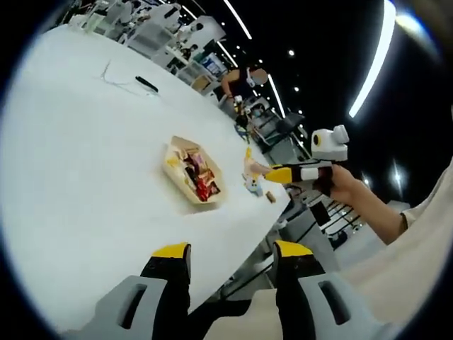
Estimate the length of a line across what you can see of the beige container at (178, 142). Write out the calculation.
True size ≈ 20.7 cm
Edge pixels: (169, 144), (220, 202)
Apparent size = sqrt((220 - 169)^2 + (202 - 144)^2) = 77 px
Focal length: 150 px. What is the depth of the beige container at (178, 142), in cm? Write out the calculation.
Depth = focal length * true size / apparent size = 150 * 20.7 / 77 = 40.3 cm
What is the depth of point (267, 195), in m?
0.889
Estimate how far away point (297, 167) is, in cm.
25.4
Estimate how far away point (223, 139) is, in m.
0.844
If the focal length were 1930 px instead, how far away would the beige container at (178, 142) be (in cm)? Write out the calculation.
Depth = focal length * true size / apparent size = 1930 * 20.7 / 77 = 518.8 cm
